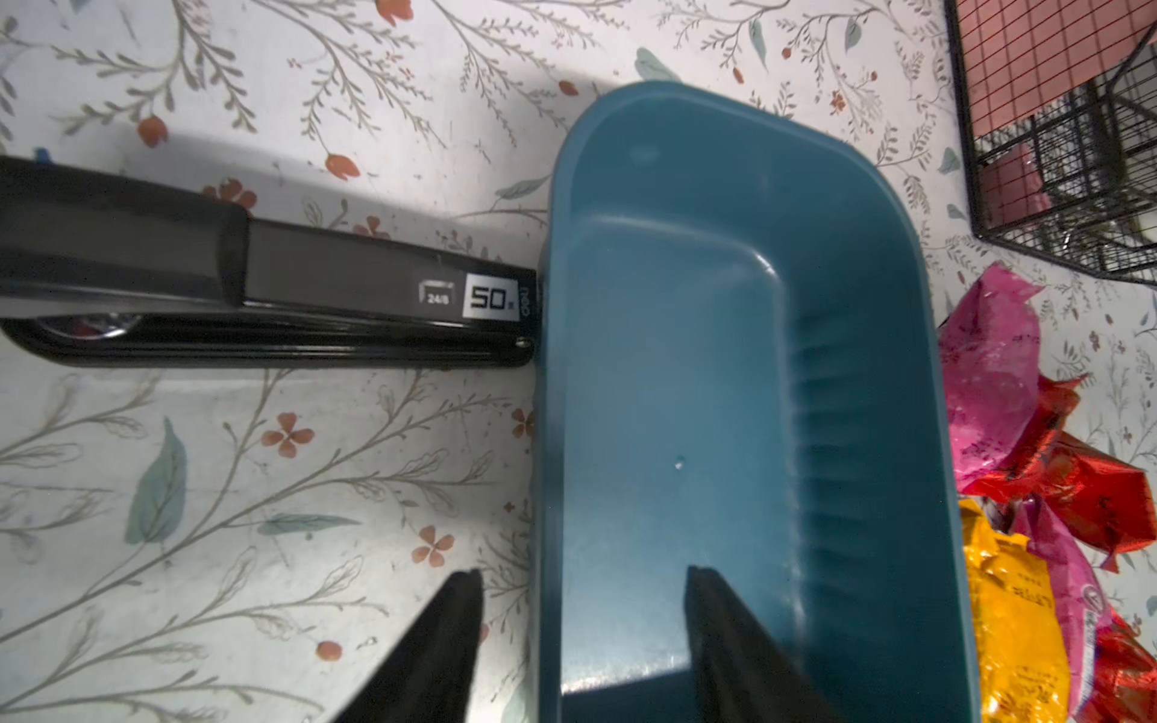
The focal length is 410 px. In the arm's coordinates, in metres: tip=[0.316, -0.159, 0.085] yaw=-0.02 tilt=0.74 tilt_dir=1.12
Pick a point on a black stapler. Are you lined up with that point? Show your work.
Black stapler: pixel (146, 277)
Where the gripper would land if it went straight down: (513, 533)
Error right in the image ≈ -0.093 m
Error up in the image ≈ 0.066 m
Image right, in the arm's axes = (cos(yaw), sin(yaw)) = (cos(-0.02), sin(-0.02)) = (1.000, -0.020)
Image up, in the arm's axes = (-sin(yaw), cos(yaw)) = (0.020, 1.000)
Move = error right × image right + error up × image up = -0.093 × (1.000, -0.020) + 0.066 × (0.020, 1.000) = (-0.092, 0.068) m
Goal = tip + move = (0.316, -0.159) + (-0.092, 0.068) = (0.224, -0.091) m
Distance to move = √((-0.092)² + 0.068²) = 0.114 m
Lined up (within 0.02 m)? 0.114 ≥ 0.02, so no
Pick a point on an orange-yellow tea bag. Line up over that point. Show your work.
Orange-yellow tea bag: pixel (1030, 676)
Where the gripper would land if it went straight down: (513, 533)
Error right in the image ≈ 0.234 m
Error up in the image ≈ -0.067 m
Image right, in the arm's axes = (cos(yaw), sin(yaw)) = (cos(-0.02), sin(-0.02)) = (1.000, -0.020)
Image up, in the arm's axes = (-sin(yaw), cos(yaw)) = (0.020, 1.000)
Move = error right × image right + error up × image up = 0.234 × (1.000, -0.020) + (-0.067) × (0.020, 1.000) = (0.233, -0.072) m
Goal = tip + move = (0.316, -0.159) + (0.233, -0.072) = (0.549, -0.231) m
Distance to move = √(0.233² + (-0.072)²) = 0.244 m
Lined up before the move (within 0.02 m)? 0.244 ≥ 0.02, so no
